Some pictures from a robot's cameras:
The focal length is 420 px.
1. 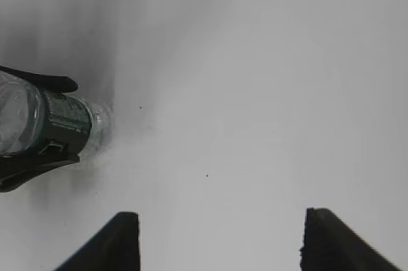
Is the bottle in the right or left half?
left
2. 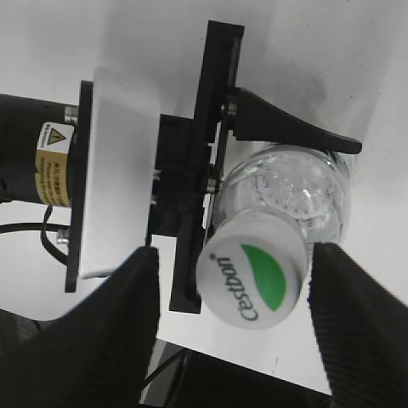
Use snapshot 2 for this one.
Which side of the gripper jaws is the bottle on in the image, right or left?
right
